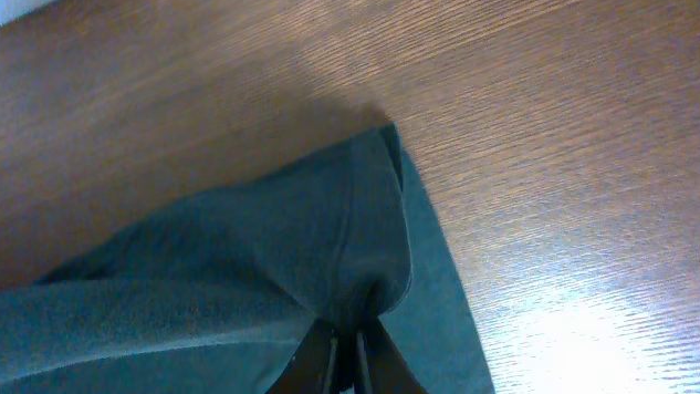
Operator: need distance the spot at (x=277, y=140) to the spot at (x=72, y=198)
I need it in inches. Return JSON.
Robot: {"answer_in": 7.5}
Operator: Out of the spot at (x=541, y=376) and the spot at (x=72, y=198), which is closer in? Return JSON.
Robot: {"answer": "spot at (x=541, y=376)"}
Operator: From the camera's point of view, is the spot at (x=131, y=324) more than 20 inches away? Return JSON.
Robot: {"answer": false}
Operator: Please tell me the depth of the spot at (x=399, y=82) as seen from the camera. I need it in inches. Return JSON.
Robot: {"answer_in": 10.0}
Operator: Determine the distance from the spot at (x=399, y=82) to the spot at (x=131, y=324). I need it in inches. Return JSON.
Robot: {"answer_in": 9.9}
